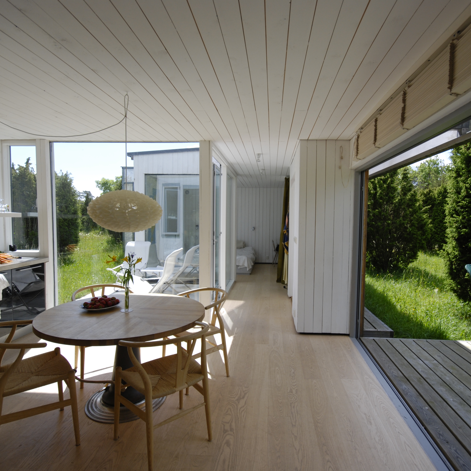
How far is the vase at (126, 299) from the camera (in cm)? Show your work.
Edge pixels: (128, 287), (124, 312)
Physical span ≈ 20.2 cm
Span in the image = √((128 − 124)² + (312 − 287)²) = 25 px
Focal length ≈ 290 px
Depth = focal length × physical span / span in the image = 290 × 20.2 / 25 = 234.3 cm
